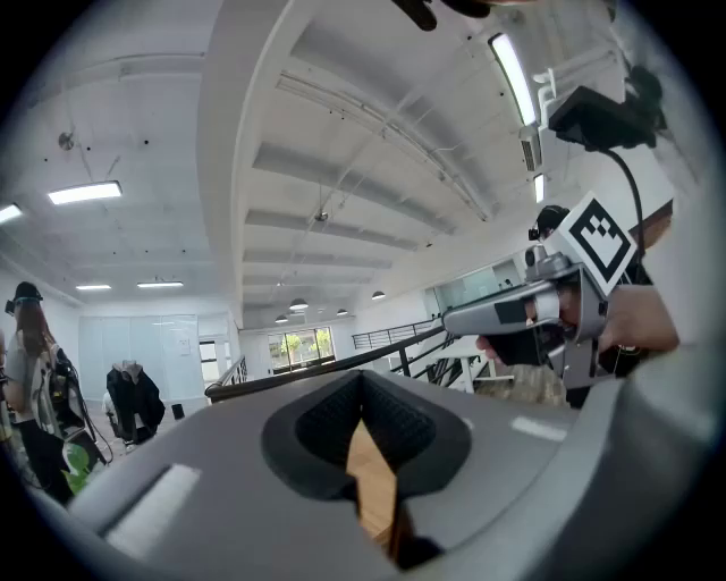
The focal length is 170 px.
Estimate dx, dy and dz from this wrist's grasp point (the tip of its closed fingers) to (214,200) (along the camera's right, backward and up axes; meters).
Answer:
(-0.943, -0.716, 0.622)

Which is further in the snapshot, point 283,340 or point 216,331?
point 283,340

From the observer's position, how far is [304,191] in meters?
2.73

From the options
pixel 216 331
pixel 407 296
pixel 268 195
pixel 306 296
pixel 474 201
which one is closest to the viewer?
pixel 268 195

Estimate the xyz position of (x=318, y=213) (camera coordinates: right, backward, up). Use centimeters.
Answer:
(-60.0, -226.4, 105.7)

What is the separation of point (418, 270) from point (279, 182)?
5063 mm

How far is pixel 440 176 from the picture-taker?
2.47 metres

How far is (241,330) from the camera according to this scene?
614.2cm

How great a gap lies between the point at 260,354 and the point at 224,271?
19.869 feet

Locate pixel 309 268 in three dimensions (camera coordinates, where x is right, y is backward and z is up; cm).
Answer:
(-171.2, -551.8, 67.4)

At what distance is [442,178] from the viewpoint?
99.20 inches

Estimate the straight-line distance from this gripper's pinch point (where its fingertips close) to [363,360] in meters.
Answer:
1.28

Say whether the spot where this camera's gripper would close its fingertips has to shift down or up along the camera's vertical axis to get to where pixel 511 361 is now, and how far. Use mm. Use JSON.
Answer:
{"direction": "down", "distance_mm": 27}

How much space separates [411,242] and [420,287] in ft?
5.36

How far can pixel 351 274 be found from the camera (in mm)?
6636

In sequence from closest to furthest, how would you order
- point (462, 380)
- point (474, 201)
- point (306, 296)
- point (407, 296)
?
point (462, 380) < point (474, 201) < point (407, 296) < point (306, 296)

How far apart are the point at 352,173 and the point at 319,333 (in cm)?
633.4

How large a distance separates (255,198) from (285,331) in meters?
5.62

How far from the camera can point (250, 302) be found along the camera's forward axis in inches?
248.13

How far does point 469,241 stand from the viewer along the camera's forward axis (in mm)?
4713

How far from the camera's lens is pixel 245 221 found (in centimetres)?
283.7

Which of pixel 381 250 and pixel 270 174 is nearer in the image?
pixel 270 174

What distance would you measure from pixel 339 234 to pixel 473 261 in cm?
406.5

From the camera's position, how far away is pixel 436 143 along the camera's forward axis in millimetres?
1898

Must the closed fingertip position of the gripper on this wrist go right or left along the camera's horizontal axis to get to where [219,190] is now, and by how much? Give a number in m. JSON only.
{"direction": "left", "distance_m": 0.865}

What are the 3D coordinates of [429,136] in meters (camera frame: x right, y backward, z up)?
(0.947, -1.802, 2.101)
